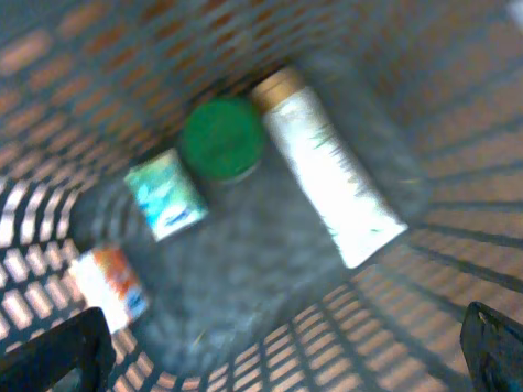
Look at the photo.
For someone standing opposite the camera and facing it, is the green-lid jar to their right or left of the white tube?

right

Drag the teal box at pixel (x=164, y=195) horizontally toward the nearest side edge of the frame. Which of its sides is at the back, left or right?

right

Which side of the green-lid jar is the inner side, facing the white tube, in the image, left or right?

right

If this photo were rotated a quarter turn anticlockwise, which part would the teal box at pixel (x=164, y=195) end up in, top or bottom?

bottom

